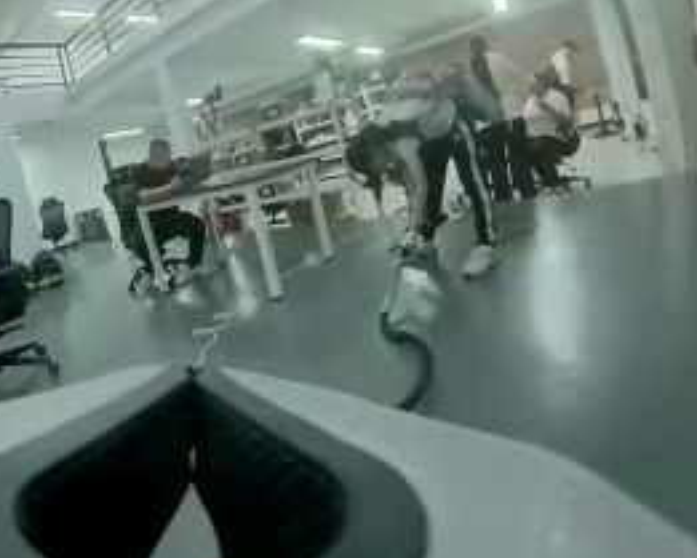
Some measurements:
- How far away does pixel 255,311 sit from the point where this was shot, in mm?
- 2283 mm.
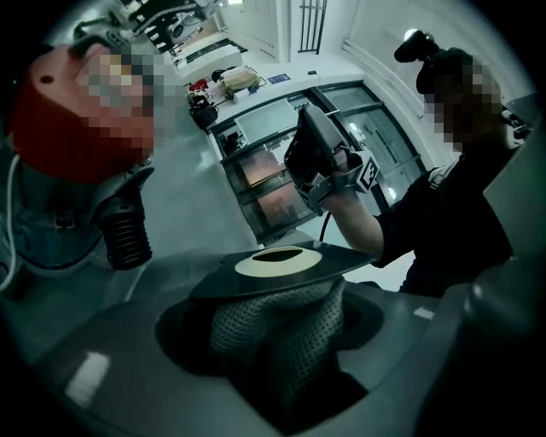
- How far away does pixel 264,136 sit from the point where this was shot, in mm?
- 2232 mm.
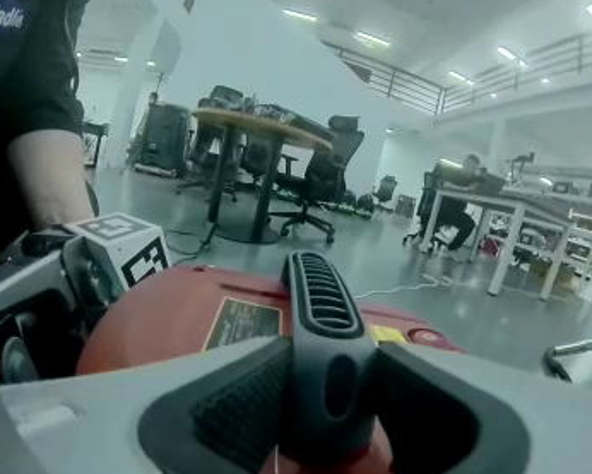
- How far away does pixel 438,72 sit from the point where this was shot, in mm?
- 6431 mm.
